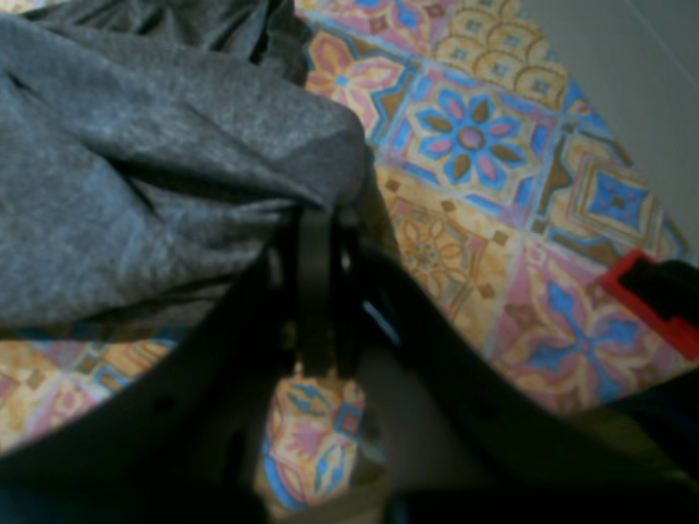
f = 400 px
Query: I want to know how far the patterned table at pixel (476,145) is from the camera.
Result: 25 centimetres
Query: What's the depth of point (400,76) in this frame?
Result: 27 centimetres
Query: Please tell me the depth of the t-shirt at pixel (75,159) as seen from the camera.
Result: 17 centimetres
